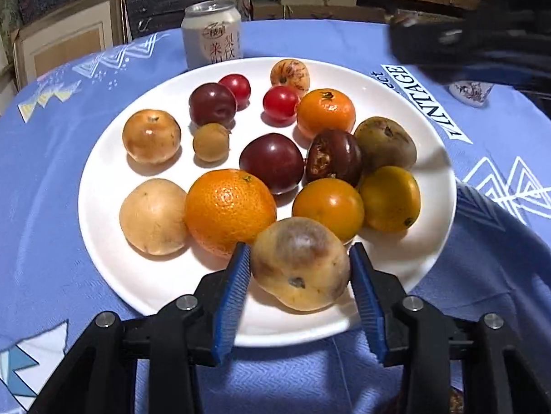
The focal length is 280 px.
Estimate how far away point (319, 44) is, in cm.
36.9
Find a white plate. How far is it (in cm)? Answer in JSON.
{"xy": [121, 173], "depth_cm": 17.5}
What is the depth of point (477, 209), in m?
0.184
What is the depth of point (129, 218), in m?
0.131
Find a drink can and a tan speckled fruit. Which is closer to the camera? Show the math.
Drink can: at (212, 34), depth: about 23.8 cm
Tan speckled fruit: at (300, 264), depth: about 10.2 cm
Depths: 10.2 < 23.8
Answer: tan speckled fruit
